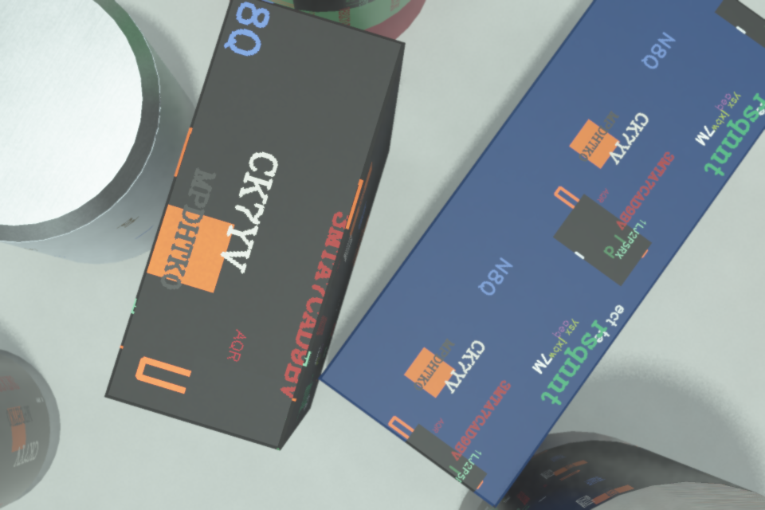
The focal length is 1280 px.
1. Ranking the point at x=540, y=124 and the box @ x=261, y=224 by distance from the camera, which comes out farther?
point at x=540, y=124
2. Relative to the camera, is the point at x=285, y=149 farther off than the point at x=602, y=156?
nope
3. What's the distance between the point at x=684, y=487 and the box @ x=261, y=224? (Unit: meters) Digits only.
0.108
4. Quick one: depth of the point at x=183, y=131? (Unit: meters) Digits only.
0.384
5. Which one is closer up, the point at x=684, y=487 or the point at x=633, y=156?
point at x=684, y=487
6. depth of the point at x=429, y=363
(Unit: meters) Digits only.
0.352
